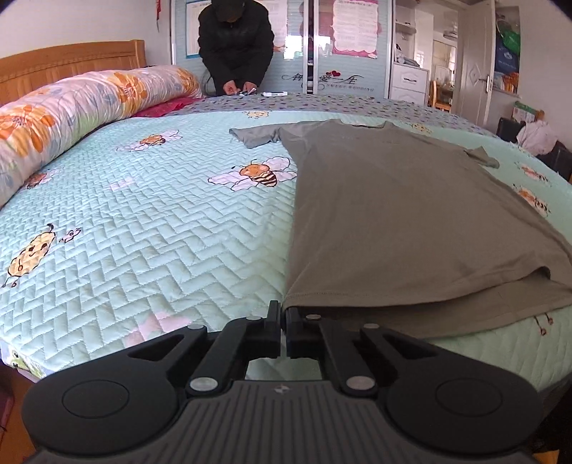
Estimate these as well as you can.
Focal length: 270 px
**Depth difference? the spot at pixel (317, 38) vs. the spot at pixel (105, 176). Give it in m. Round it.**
1.45 m.

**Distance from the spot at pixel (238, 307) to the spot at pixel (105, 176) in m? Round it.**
0.39 m.

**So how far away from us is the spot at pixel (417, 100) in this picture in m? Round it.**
2.08 m.

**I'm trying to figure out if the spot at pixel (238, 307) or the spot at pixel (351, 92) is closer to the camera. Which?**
The spot at pixel (238, 307).

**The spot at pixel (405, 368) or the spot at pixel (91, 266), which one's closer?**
The spot at pixel (405, 368).

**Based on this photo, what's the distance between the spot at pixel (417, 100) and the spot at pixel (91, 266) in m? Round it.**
2.79 m.

